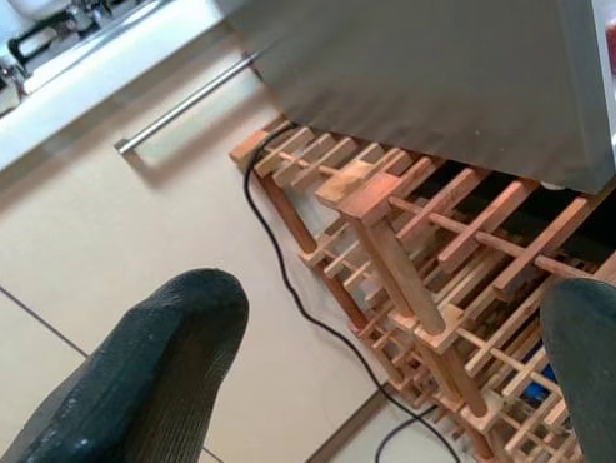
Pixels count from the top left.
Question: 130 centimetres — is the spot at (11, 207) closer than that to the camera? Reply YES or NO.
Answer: YES

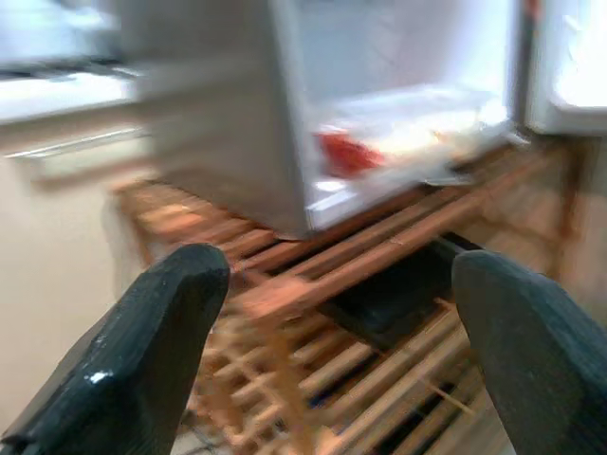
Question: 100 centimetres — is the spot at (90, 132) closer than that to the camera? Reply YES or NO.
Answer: YES

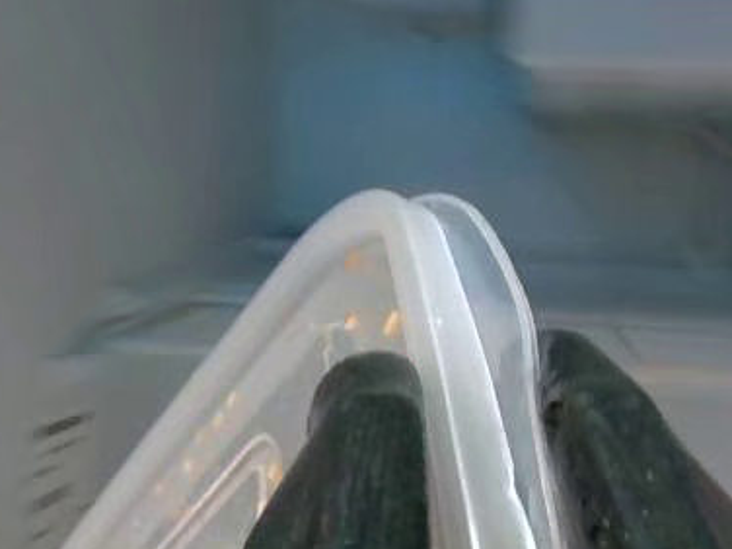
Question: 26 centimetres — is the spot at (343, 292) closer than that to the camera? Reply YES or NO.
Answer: YES

